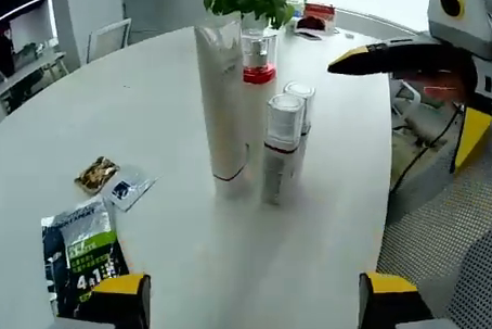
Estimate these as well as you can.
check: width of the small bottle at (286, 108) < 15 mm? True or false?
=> False
